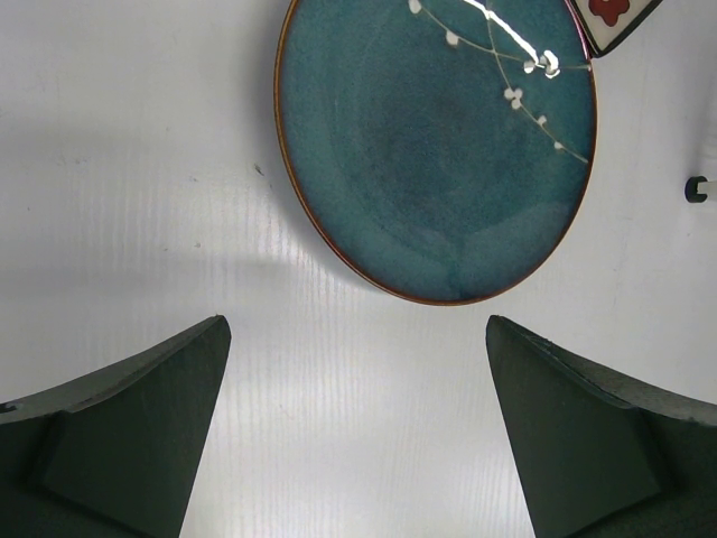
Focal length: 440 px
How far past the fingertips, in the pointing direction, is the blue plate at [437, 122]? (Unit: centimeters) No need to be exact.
16 centimeters
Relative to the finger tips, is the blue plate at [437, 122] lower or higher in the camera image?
higher
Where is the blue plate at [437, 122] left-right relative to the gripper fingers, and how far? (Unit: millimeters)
47 millimeters right
